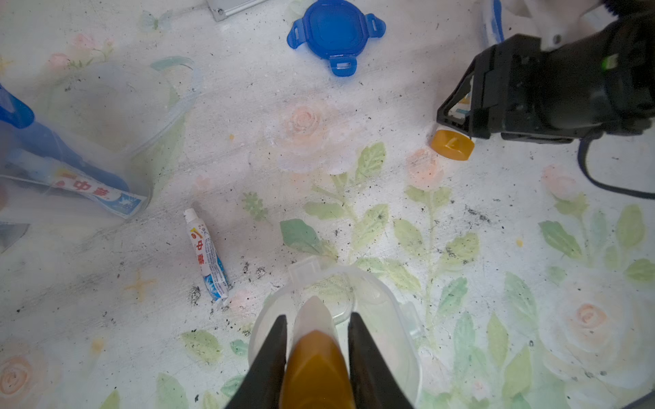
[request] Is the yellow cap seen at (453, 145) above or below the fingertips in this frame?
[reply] above
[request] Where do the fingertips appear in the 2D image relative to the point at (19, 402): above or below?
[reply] above
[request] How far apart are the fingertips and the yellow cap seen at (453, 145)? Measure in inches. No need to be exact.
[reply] 10 in
